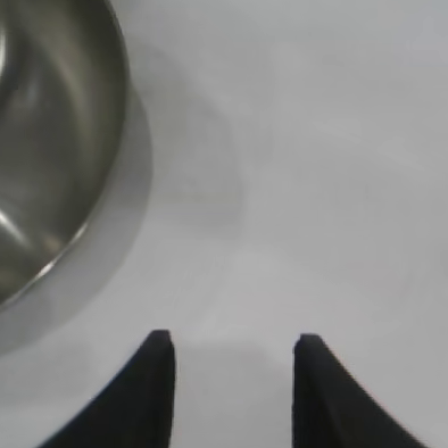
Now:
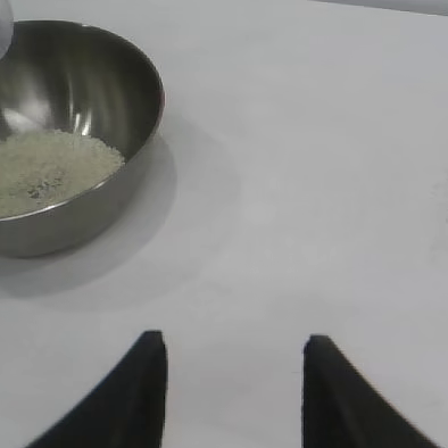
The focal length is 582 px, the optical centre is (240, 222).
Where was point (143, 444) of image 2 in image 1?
on the gripper
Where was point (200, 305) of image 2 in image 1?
hidden
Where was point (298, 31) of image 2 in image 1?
out of view
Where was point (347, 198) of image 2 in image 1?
[361, 282]
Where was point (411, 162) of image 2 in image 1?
out of view
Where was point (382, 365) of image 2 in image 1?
out of view
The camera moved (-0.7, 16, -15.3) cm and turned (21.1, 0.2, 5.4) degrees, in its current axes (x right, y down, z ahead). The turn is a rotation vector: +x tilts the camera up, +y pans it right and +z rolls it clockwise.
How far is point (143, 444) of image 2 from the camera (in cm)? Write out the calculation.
Same point in image 1: it moves with the camera, so can't triangulate
Depth by eye ≈ 9.5 cm
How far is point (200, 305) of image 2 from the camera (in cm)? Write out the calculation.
Same point in image 1: hidden, so can't triangulate
Depth by eye ≈ 38.3 cm
